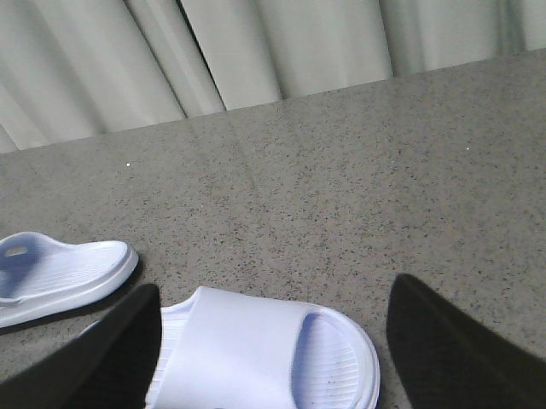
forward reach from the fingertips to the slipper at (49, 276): 27 centimetres
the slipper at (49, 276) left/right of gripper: Left
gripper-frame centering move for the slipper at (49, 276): Left by 22 centimetres, then down by 15 centimetres
